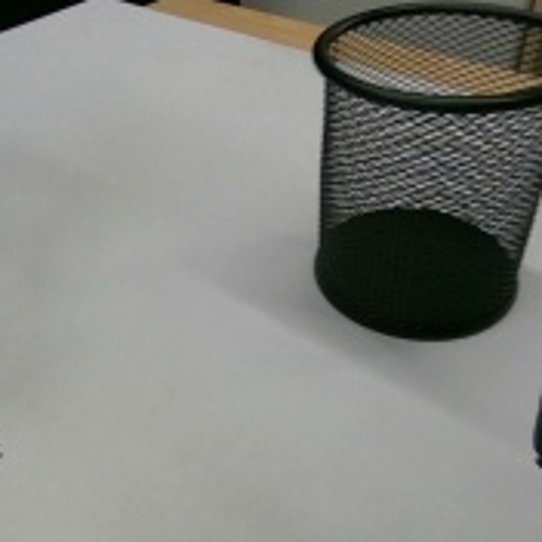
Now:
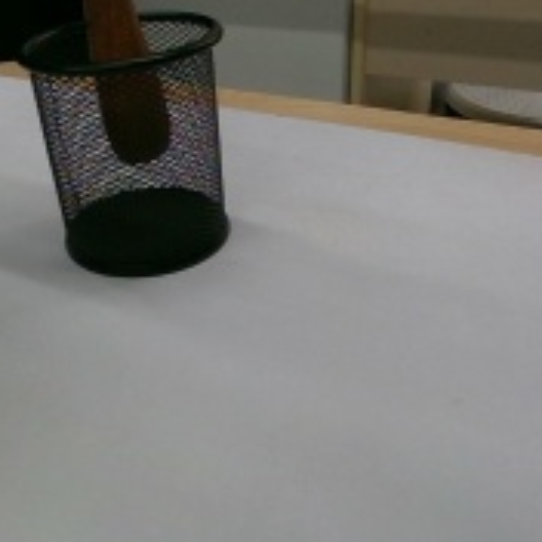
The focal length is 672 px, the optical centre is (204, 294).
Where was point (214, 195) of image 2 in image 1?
[513, 248]
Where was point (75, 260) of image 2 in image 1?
[327, 297]
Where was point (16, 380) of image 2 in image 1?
[287, 474]
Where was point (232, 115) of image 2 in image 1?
hidden
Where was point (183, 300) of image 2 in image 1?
[473, 382]
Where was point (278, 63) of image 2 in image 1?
out of view
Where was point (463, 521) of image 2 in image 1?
out of view
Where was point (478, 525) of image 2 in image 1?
out of view
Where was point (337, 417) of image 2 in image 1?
out of view
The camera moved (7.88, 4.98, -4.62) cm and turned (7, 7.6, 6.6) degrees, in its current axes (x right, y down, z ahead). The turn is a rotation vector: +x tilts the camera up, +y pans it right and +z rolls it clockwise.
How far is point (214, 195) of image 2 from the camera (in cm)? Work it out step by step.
Same point in image 1: (513, 248)
Lens distortion: small
Corrected for the turn = (513, 248) rotated by (-7, -7.6, -6.6) degrees = (408, 302)
Parallax in x = 408 - 214 = 194 px
Pixels from centre = 408 - 204 = 204 px
Depth = (focal length * move right - pixels from centre * move ahead) / parallax = (672 * 7.88 - 204 * (-4.62)) / 194 = (5295.36 - (-942.48)) / 194 = 6237.84 / 194 = 32.2 cm
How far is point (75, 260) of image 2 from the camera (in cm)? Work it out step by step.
Same point in image 1: (327, 297)
Lens distortion: small
Corrected for the turn = (327, 297) rotated by (-7, -7.6, -6.6) degrees = (241, 370)
Parallax in x = 241 - 75 = 166 px
Pixels from centre = 241 - 204 = 37 px
Depth = (focal length * move right - pixels from centre * move ahead) / parallax = (672 * 7.88 - 37 * (-4.62)) / 166 = (5295.36 - (-170.94)) / 166 = 5466.3 / 166 = 32.9 cm
